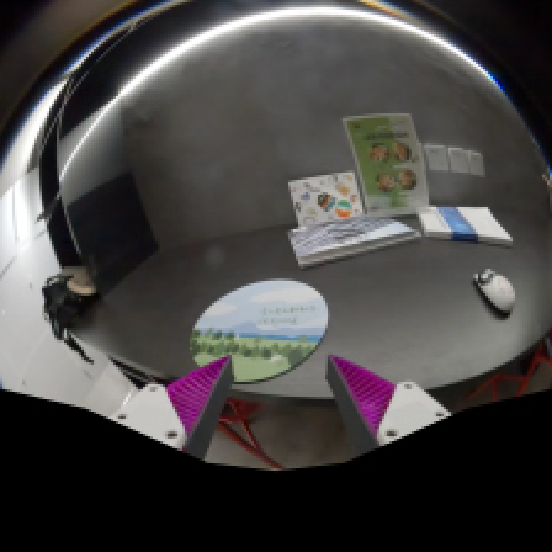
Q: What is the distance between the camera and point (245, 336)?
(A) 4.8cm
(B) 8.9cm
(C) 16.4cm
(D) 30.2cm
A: D
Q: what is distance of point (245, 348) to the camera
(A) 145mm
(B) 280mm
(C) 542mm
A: B
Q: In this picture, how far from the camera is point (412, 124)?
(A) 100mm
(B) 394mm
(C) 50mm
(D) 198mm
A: B
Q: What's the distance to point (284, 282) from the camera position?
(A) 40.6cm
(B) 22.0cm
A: A
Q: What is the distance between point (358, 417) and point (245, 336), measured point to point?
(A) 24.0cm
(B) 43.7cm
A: A
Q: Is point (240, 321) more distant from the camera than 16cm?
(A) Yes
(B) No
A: A
